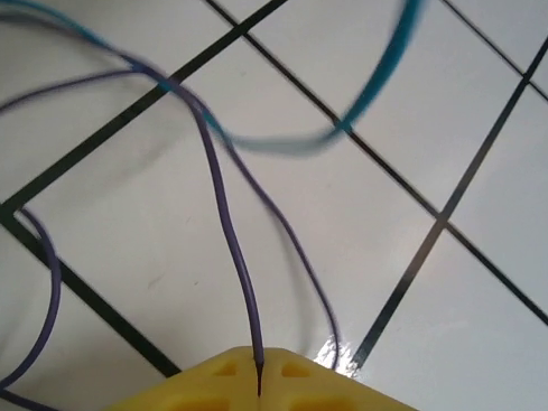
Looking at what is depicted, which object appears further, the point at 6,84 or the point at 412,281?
the point at 412,281

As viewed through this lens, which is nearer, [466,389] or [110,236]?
[110,236]

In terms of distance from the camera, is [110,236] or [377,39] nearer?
[110,236]

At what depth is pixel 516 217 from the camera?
178 mm

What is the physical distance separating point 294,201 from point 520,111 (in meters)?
0.127

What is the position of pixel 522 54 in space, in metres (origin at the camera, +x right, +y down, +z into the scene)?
(0.120, -0.073, 0.218)

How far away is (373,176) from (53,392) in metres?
0.117

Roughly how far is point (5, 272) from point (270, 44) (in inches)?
4.48

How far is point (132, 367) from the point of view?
0.355 feet

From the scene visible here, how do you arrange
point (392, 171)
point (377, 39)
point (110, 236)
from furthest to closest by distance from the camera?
point (377, 39) → point (392, 171) → point (110, 236)

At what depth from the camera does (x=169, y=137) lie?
13.3cm

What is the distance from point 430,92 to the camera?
0.605ft

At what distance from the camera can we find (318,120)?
15.7 cm

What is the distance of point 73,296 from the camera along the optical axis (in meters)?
0.109

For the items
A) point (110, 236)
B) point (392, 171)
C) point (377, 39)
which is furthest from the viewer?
point (377, 39)

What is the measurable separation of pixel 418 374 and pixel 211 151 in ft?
0.309

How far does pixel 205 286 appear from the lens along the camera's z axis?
0.122 m

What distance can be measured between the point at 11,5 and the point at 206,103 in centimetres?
6.4

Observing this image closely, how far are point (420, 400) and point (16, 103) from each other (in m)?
0.146

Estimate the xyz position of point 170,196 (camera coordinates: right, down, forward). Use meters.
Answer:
(-0.030, -0.003, 0.127)

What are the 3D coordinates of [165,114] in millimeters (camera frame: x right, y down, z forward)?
(-34, -28, 136)

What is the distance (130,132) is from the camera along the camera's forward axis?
0.129m

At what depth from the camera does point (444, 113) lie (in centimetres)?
18.3
